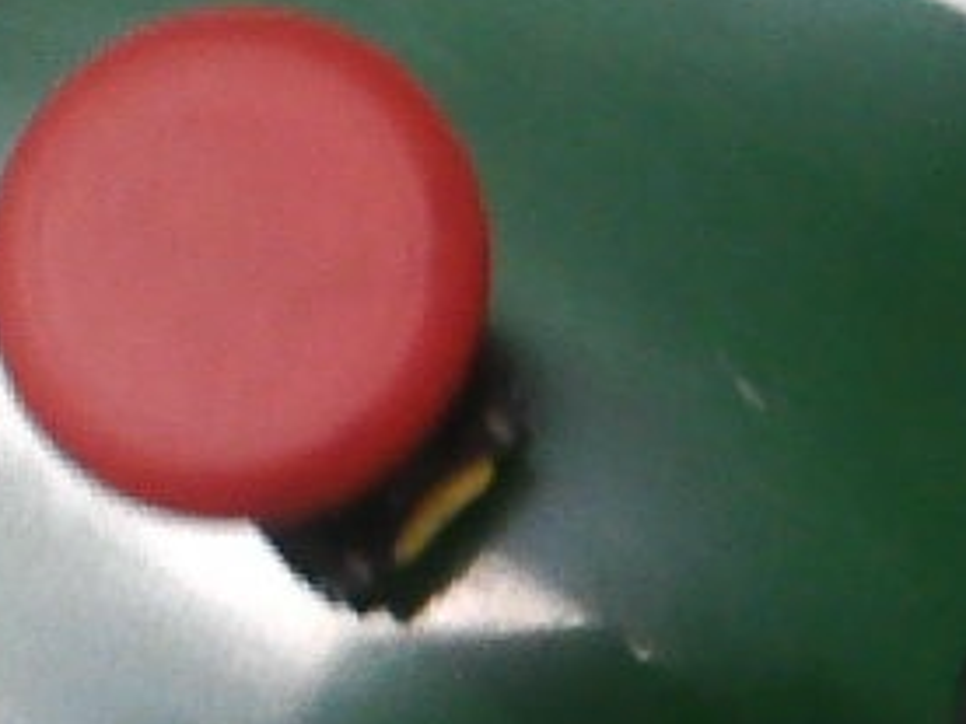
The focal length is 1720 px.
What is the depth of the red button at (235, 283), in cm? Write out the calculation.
True size ≈ 3.7 cm
Edge pixels: (213, 511), (263, 10)
Size in pixels = √((263 - 213)² + (511 - 10)²) = 503 px
Depth = focal length × true size / size in pixels = 1720 × 3.7 / 503 = 12.7 cm
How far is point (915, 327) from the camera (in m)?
0.198
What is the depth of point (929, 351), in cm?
19.7
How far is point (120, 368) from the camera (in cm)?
12.0
